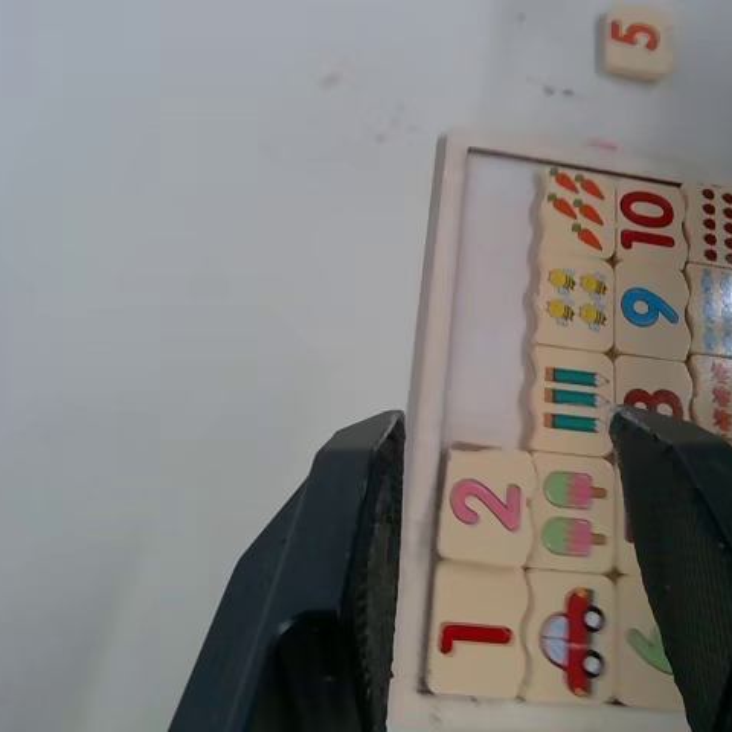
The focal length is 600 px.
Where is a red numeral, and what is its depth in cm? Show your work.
Location: (450, 632)
Edges: (439, 638), (511, 638)
Size in pixels = 511 − 439 = 72 px
True size ≈ 2.1 cm
Distance = focal length × true size / size in pixels = 600 × 2.1 / 72 = 17.5 cm
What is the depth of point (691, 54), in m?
0.261
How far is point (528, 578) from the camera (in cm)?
17.9
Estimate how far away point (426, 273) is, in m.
0.207
